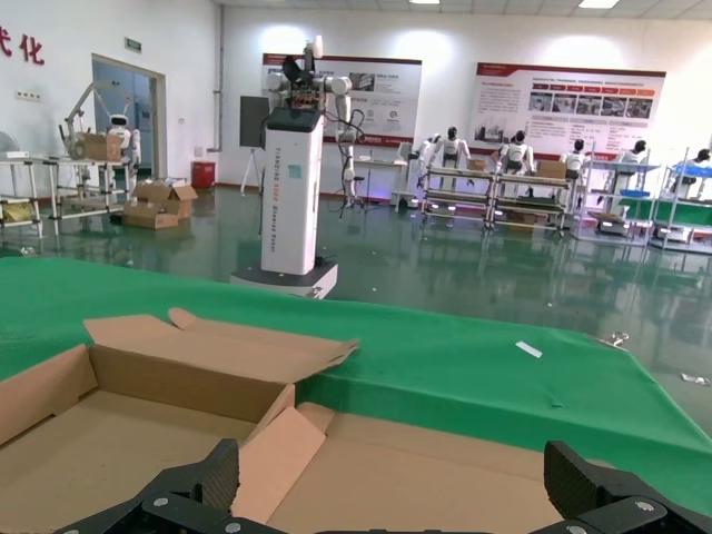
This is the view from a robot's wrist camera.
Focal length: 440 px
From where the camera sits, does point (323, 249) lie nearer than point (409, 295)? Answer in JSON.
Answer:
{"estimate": false}
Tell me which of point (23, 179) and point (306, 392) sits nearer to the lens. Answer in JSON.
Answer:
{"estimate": "point (306, 392)"}
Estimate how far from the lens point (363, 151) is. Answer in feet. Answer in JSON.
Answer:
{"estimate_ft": 21.6}
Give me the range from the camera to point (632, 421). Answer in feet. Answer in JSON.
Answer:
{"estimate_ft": 1.6}
